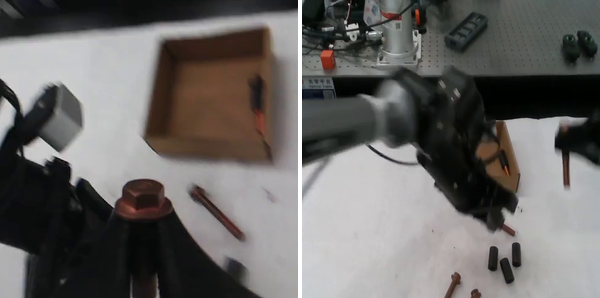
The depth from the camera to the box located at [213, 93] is 0.44 m.
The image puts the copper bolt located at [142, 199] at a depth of 0.10 m.
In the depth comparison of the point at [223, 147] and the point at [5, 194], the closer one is the point at [5, 194].
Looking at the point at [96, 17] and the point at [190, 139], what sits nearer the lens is the point at [190, 139].
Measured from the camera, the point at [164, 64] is 0.46 m away.
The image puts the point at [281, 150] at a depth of 0.37 m.
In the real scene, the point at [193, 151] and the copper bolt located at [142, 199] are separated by 0.31 m, point to point.
